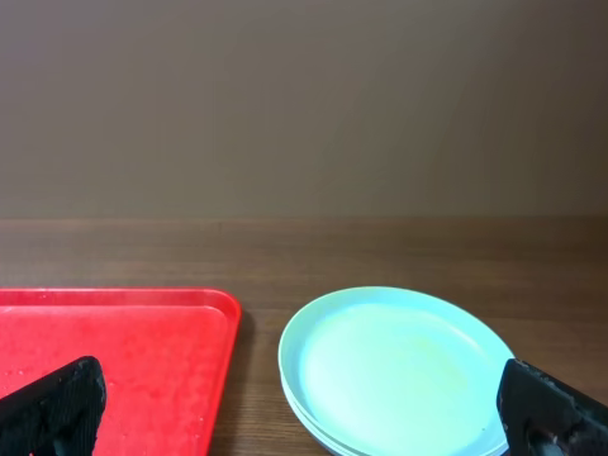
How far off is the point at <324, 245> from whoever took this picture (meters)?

About 0.559 m from the camera.

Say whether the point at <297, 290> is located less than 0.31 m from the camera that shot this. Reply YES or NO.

NO

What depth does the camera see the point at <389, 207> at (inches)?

About 24.8 in.

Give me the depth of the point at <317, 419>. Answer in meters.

I'd say 0.295 m.

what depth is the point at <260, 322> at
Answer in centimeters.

41.0 cm from the camera.

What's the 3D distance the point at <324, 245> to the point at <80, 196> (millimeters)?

It comes to 390 mm.

